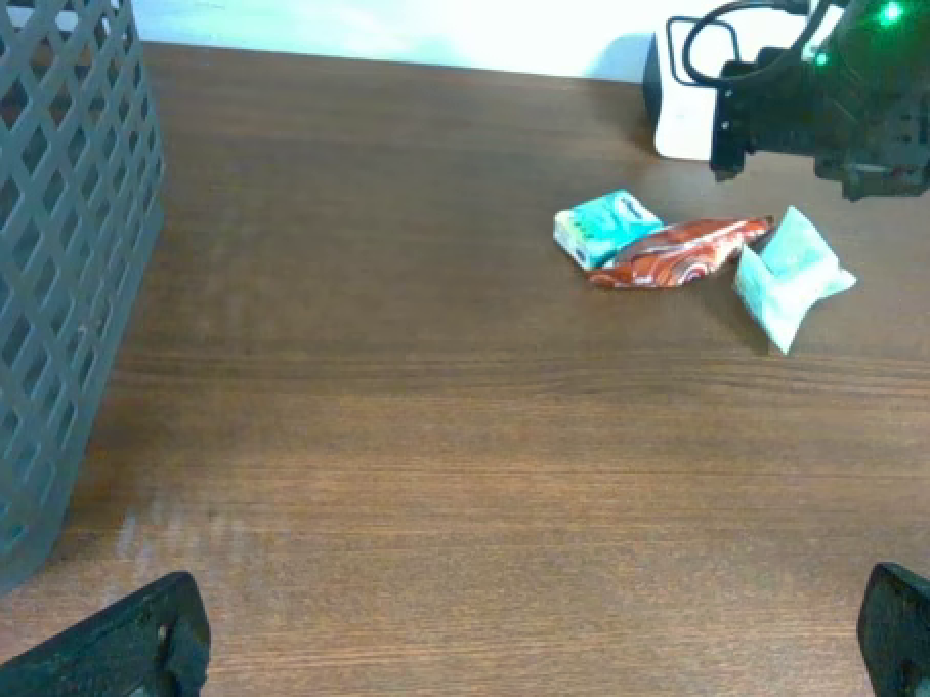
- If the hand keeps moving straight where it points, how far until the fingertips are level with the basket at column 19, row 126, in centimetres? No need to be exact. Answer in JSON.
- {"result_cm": 22}
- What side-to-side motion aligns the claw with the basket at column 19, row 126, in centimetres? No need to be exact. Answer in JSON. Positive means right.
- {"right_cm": -22}
